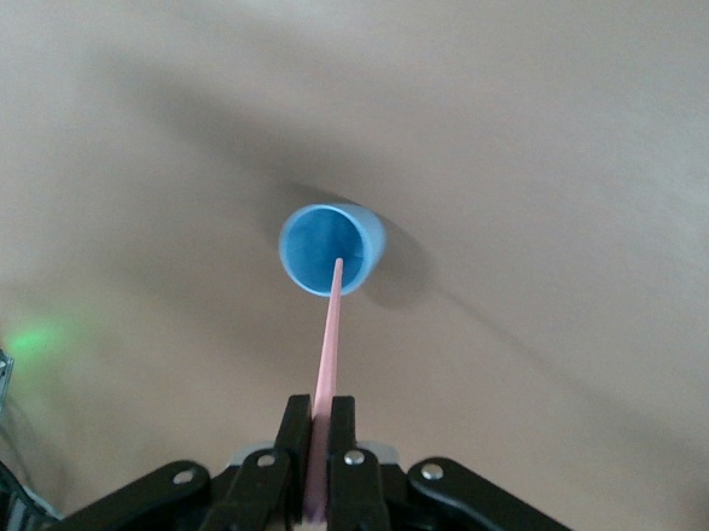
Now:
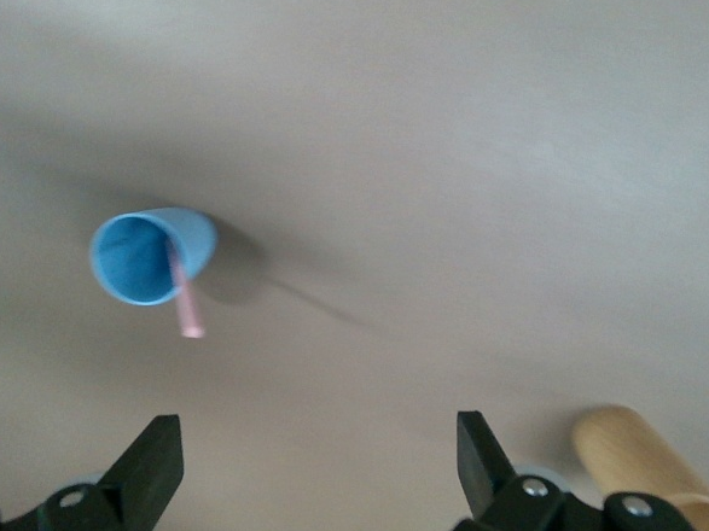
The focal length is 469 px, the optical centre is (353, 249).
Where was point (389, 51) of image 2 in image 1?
[603, 63]
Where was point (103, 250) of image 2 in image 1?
[291, 237]
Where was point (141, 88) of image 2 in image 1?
[337, 87]
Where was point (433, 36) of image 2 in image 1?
[657, 49]
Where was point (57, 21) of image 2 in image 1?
[271, 21]
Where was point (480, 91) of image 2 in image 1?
[707, 111]
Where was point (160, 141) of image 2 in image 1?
[346, 139]
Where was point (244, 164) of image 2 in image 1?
[426, 169]
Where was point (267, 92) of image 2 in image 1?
[461, 98]
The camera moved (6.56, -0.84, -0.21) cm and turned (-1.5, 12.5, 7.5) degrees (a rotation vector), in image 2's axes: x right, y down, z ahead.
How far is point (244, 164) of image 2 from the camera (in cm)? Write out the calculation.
Match in image 1: (426, 169)
Lens distortion: small
Corrected for the turn = (426, 169) rotated by (1.5, -12.5, -7.5) degrees = (312, 155)
Shift in x = 312 - 244 = 68 px
Pixels from centre = 312 - 353 = -41 px
Depth = (focal length * move right - pixels from centre * move ahead) / shift = (469 * 6.56 - (-41) * (-0.21)) / 68 = (3076.64 - 8.61) / 68 = 3068.03 / 68 = 45.1 cm
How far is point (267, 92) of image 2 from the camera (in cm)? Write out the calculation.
Match in image 1: (461, 98)
Lens distortion: small
Corrected for the turn = (461, 98) rotated by (1.5, -12.5, -7.5) degrees = (337, 82)
Shift in x = 337 - 267 = 70 px
Pixels from centre = 337 - 353 = -16 px
Depth = (focal length * move right - pixels from centre * move ahead) / shift = (469 * 6.56 - (-16) * (-0.21)) / 70 = (3076.64 - 3.36) / 70 = 3073.28 / 70 = 43.9 cm
